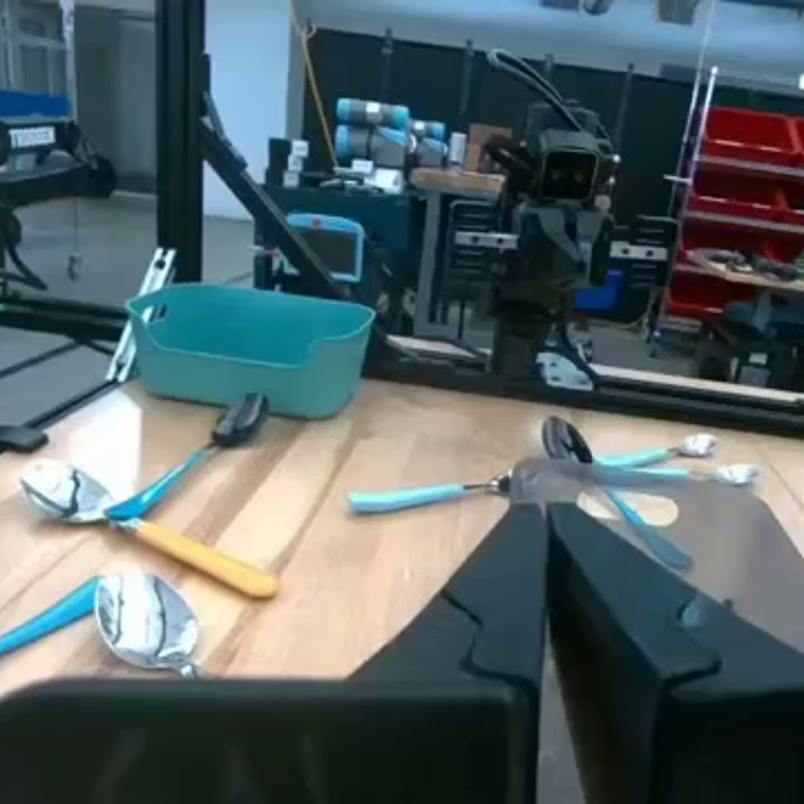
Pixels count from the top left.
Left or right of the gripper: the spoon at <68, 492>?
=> left
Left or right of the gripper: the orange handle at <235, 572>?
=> left
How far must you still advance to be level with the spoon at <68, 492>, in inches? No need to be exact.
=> 12 inches
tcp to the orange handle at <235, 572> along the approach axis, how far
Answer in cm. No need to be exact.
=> 24 centimetres
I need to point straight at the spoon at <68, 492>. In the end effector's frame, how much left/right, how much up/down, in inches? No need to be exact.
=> 10 inches to the left and 6 inches down
